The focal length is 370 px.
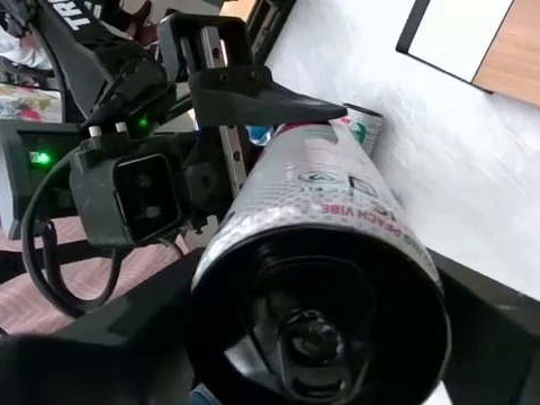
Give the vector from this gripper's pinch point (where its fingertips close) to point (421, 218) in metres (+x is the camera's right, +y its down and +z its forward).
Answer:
(0.175, 0.002, 0.338)

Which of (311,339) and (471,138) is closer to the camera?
(311,339)

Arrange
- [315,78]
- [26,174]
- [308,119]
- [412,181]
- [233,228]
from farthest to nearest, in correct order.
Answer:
[315,78]
[412,181]
[26,174]
[308,119]
[233,228]

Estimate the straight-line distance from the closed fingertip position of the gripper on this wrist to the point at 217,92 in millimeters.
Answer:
114

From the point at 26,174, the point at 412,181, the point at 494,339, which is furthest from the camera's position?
the point at 412,181

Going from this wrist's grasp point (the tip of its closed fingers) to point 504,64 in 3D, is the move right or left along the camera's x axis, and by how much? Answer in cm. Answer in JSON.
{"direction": "right", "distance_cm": 20.4}

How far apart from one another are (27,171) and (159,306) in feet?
0.68

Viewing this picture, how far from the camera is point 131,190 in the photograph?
0.20 meters

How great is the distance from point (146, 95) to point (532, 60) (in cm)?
32.9

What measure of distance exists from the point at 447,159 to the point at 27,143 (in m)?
0.41

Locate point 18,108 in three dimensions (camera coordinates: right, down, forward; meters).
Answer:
(-1.870, -0.700, 2.743)

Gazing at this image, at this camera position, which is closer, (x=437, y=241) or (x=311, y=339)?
(x=311, y=339)

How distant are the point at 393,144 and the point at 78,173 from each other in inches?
15.10

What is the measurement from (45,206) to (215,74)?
133mm

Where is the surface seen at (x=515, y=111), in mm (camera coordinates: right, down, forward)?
(252, -93, 362)

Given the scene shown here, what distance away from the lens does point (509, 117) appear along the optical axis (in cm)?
36.7

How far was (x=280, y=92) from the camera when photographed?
18.9 centimetres

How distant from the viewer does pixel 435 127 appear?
42.7 cm

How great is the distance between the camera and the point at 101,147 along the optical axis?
192mm

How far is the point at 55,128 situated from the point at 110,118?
0.04 m

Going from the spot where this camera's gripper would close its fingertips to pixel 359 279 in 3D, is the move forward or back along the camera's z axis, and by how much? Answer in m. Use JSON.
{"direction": "back", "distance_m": 0.043}

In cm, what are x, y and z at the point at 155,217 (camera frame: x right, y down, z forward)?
(-6.5, 0.9, 21.0)

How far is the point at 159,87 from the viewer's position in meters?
0.28

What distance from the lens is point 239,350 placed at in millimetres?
66

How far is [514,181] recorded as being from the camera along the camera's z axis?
1.204ft

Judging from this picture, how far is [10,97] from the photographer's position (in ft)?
9.08

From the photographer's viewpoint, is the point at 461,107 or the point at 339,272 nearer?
the point at 339,272
